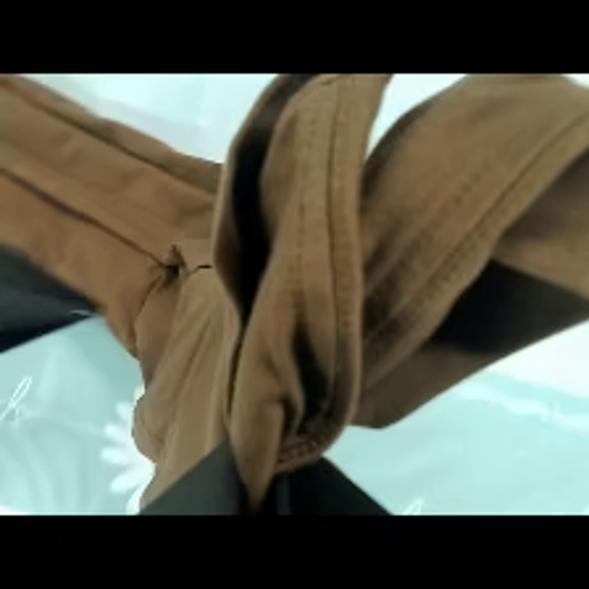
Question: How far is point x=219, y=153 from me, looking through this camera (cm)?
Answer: I'd estimate 43.9 centimetres.

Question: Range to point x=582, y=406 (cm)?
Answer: Roughly 40.9 centimetres from the viewpoint.

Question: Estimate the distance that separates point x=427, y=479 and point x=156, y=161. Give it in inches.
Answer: approx 12.0 inches

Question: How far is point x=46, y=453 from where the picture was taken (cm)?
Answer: The camera is 50.1 centimetres from point x=46, y=453.

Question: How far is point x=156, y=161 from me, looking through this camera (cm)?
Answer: Its depth is about 44.9 centimetres.

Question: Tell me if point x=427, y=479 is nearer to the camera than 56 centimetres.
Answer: yes

